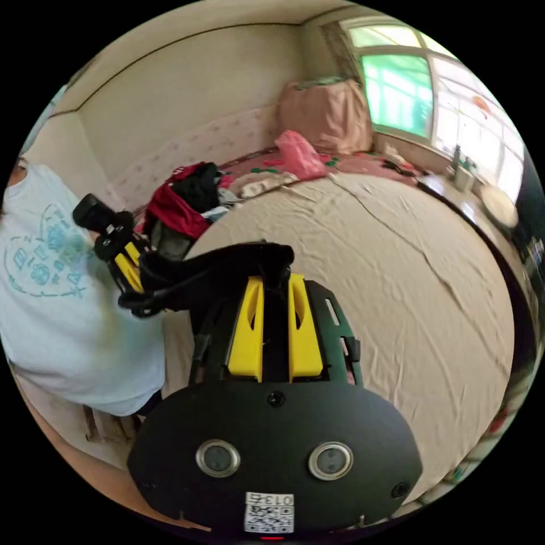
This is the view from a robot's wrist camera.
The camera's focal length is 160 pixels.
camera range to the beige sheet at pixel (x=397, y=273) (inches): 17.2
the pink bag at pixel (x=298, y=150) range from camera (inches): 38.0
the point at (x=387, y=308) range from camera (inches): 15.2
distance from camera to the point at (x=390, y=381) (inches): 11.0
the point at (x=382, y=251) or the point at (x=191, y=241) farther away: point at (x=191, y=241)
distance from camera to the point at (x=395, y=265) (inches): 17.8
